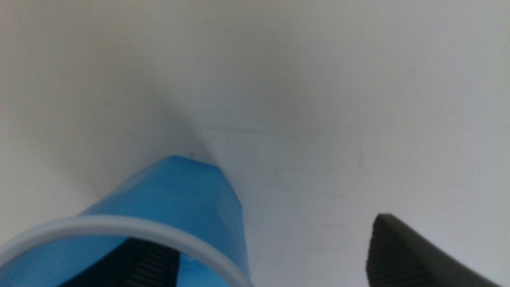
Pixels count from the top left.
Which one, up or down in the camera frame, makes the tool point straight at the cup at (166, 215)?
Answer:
up
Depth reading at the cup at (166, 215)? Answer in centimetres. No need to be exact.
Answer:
11 cm
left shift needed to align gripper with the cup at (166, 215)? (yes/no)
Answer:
yes
